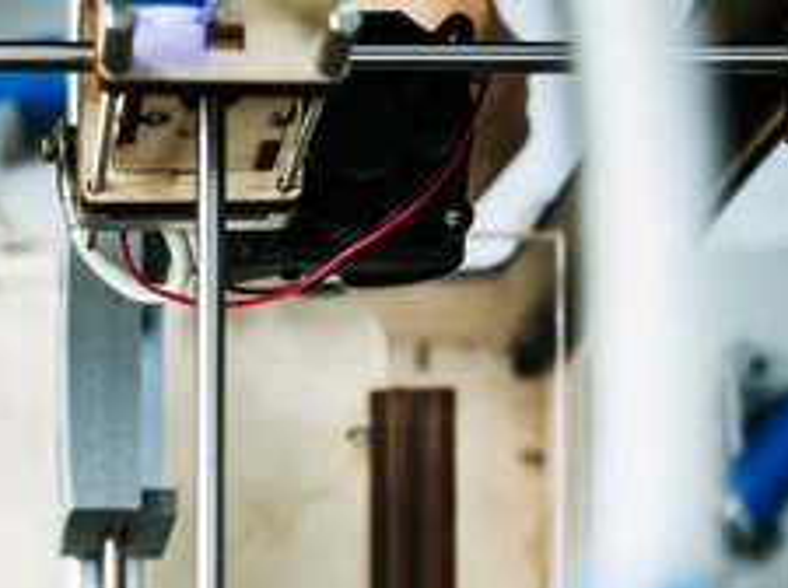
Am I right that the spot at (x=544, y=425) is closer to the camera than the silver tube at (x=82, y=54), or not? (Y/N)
N.
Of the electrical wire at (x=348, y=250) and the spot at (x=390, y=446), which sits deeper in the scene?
The spot at (x=390, y=446) is the more distant one.
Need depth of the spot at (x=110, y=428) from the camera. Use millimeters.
Depth: 943 mm.
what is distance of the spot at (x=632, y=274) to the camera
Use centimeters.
63.2 cm.
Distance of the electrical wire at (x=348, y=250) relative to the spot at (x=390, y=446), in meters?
About 0.236 m, straight-line.
